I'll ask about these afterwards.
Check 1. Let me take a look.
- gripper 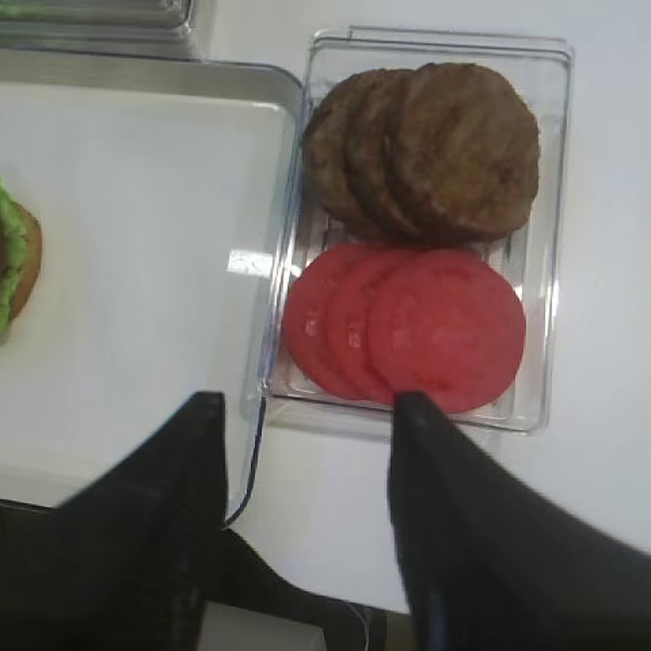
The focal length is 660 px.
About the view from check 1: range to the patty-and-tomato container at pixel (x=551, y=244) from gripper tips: 272 mm.
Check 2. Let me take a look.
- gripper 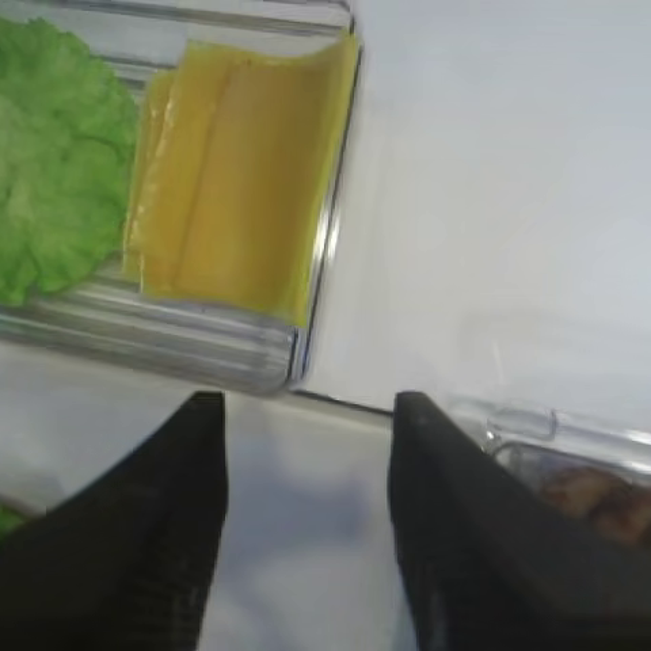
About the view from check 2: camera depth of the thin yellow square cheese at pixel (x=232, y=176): 257 mm.
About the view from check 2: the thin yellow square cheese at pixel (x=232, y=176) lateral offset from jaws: Left: 29 mm.
